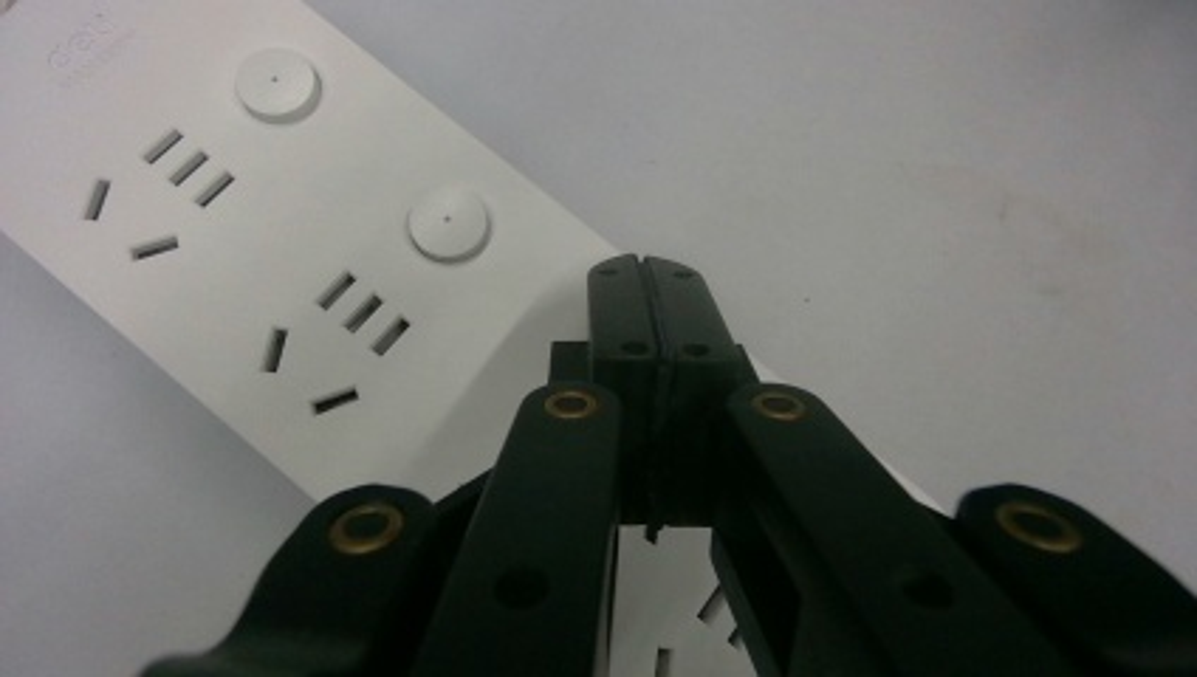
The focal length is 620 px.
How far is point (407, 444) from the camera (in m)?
0.103
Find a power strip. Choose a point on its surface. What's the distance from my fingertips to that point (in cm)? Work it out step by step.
Where the fingertips would meet: pixel (653, 349), depth ≈ 11.2 cm
Power strip: pixel (323, 255), depth ≈ 10.9 cm
Ahead = object depth − fingertip depth = 10.9 − 11.2 = -0.3 cm
Right of the fingertips ≈ -5.9 cm
Down from the fingertips ≈ -1.7 cm
Total distance = √(ahead² + right² + down²) = √((-0.3)² + (-5.9)² + (-1.7)²) = 6.1 cm
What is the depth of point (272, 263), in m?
0.108
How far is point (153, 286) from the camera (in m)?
0.104
